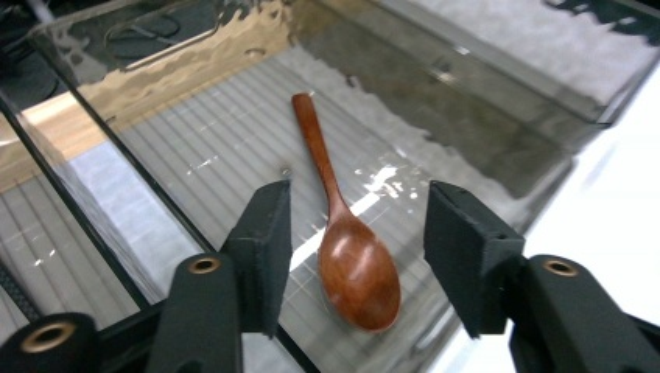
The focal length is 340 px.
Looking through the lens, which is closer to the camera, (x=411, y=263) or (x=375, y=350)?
(x=375, y=350)

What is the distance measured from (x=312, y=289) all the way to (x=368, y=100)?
0.541 feet

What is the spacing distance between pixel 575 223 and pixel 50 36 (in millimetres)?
367

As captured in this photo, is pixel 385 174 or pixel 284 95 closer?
pixel 385 174

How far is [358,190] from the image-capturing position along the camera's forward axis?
0.235m

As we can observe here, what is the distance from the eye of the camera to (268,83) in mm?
290

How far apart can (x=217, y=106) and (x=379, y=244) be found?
6.83 inches

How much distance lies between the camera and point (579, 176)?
0.251 m

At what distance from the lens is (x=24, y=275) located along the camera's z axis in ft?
0.638

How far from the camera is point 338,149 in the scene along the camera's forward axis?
0.254m

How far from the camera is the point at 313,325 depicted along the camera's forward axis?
18.5cm

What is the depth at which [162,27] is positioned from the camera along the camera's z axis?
25.7 centimetres

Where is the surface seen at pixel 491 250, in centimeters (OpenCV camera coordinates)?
(3.4, 1.4, 7.1)

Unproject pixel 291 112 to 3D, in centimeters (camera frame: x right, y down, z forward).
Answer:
(-3.1, -6.0, 27.3)

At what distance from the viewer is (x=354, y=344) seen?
0.180 meters

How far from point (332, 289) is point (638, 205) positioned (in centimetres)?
22.9

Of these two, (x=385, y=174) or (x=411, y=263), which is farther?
(x=385, y=174)
